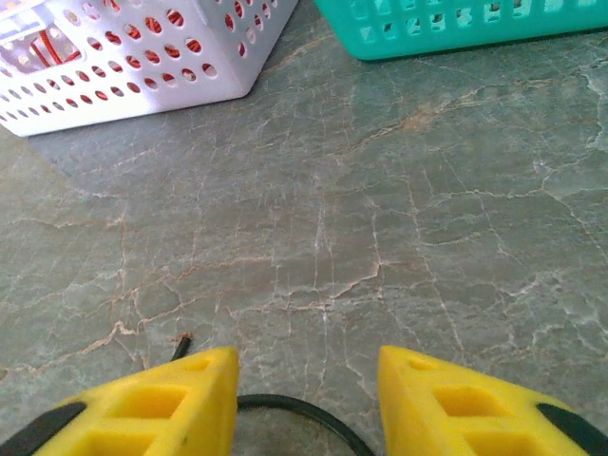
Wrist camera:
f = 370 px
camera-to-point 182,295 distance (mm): 144
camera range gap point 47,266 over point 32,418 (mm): 55
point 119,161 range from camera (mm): 229
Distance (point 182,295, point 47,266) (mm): 97
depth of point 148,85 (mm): 224
